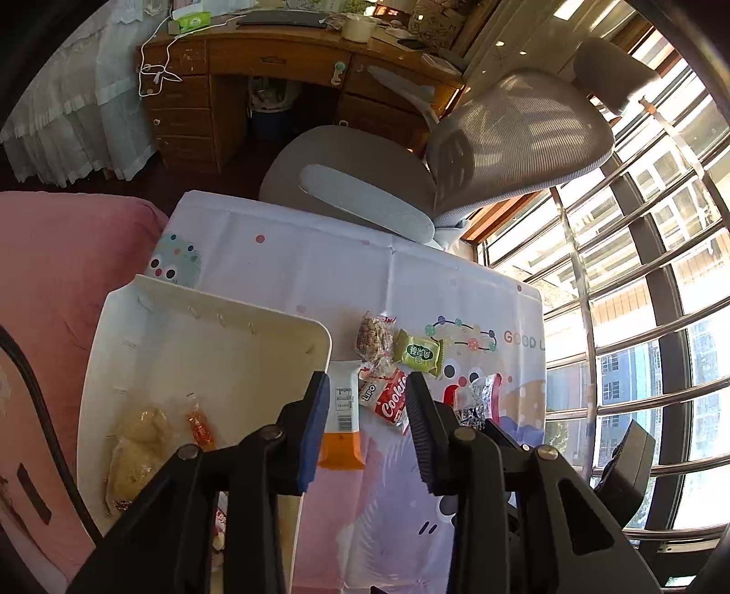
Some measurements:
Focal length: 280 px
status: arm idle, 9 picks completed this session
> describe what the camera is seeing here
A black gripper is over a table with a printed cloth, some wrapped snacks and a pale bin, with a desk, an office chair and a barred window around it.
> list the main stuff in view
gripper, pale bin, snack packets, tablecloth, office chair, wooden desk, window bars
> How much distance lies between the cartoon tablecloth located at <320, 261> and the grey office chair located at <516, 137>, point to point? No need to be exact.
46 centimeters.
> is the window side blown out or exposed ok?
Bright, partly blown out
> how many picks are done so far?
9 picks
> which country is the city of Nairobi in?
Nairobi is in Kenya.
